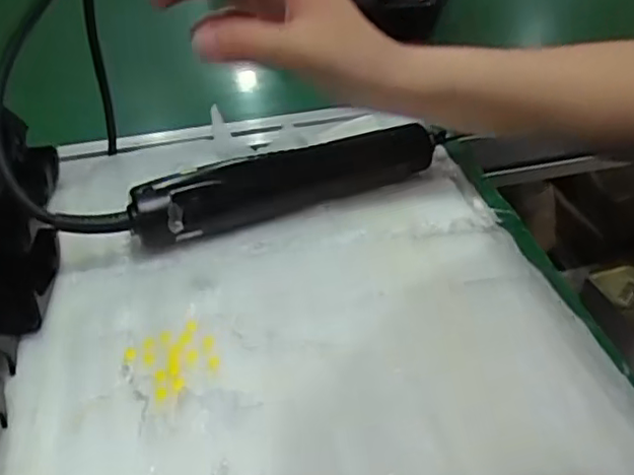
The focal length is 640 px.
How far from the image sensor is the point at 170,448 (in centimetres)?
28.0

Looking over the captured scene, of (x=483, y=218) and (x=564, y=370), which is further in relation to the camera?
(x=483, y=218)

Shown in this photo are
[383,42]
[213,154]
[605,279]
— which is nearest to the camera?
[383,42]

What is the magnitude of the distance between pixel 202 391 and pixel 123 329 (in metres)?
0.059

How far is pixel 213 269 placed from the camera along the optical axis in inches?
14.36

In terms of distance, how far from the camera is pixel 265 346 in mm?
321

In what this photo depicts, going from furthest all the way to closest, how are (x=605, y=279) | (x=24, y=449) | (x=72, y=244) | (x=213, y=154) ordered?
(x=605, y=279), (x=213, y=154), (x=72, y=244), (x=24, y=449)

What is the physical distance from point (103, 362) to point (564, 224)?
1.043 m

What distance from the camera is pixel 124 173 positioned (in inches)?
17.38

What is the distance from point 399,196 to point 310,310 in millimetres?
115

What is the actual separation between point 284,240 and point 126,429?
0.144 m

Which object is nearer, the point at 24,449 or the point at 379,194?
the point at 24,449

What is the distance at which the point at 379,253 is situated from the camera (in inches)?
14.62

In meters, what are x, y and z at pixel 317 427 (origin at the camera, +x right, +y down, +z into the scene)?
(0.000, 0.085, 0.286)

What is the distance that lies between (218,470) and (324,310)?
10.2 cm

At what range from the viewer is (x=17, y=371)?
12.33 inches

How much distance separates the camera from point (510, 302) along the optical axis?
13.41 inches

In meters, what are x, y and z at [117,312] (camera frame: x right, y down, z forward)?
(-0.106, 0.040, 0.339)

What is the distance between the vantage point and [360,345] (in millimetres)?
321

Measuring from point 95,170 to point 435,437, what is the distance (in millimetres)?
296

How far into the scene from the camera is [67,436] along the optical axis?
28.7 cm

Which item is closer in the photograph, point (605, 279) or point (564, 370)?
point (564, 370)

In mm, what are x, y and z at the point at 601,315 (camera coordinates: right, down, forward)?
(468, 128, 1053)
